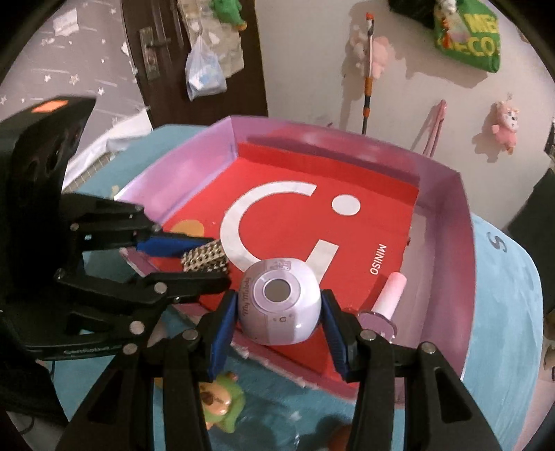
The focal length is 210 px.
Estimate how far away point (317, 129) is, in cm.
22.1
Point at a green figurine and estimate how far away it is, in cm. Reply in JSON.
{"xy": [222, 402], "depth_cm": 9.9}
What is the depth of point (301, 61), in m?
0.874
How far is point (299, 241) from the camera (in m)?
0.204
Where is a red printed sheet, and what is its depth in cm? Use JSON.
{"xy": [295, 167], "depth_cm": 26.3}
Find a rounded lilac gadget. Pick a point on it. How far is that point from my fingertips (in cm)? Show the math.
Where the fingertips would meet: pixel (279, 299), depth: about 12.9 cm
Rounded lilac gadget: pixel (279, 305), depth: about 10.2 cm
Ahead = object depth - fingertip depth = 10.2 - 12.9 = -2.7 cm
Right of the fingertips: about 0.0 cm
Down from the fingertips: about -0.4 cm
Total distance = sqrt(ahead^2 + right^2 + down^2) = sqrt((-2.7)^2 + 0.0^2 + (-0.4)^2) = 2.7 cm
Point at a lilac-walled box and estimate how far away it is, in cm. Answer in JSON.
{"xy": [447, 243], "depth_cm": 15.2}
